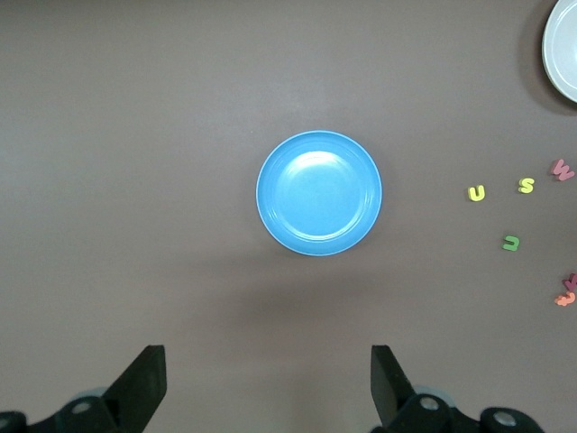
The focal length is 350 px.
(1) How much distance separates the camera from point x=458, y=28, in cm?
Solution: ~54 cm
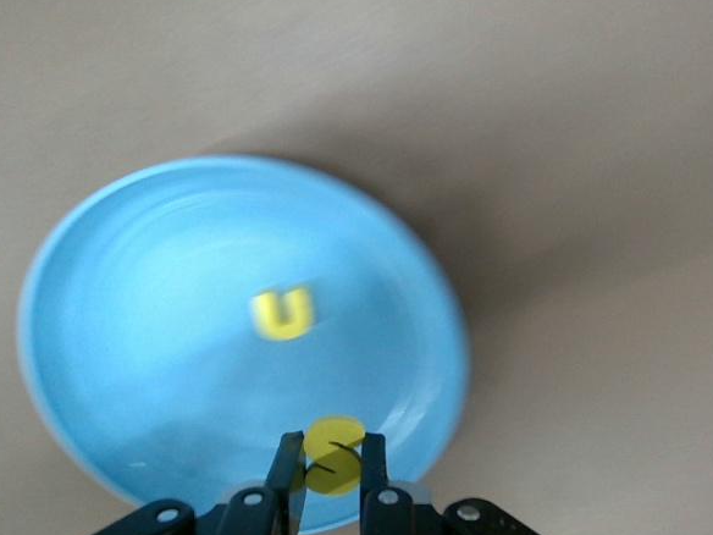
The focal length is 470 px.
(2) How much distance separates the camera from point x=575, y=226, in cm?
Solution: ~22 cm
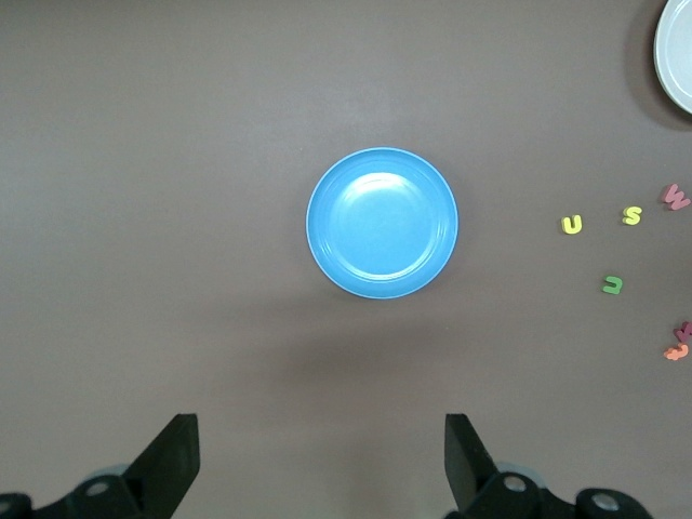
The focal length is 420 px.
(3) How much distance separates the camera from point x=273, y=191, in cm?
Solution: ~56 cm
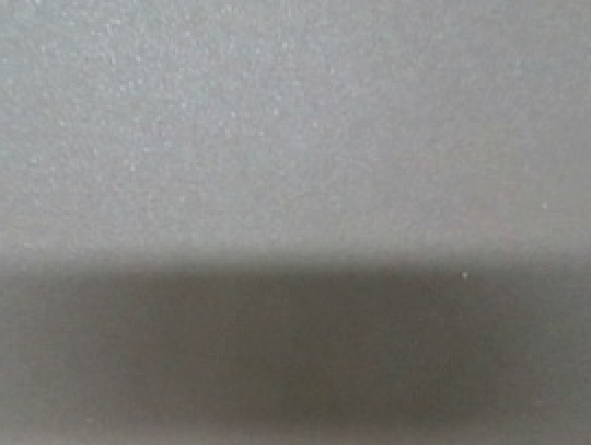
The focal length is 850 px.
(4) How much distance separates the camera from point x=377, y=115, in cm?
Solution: ~15 cm
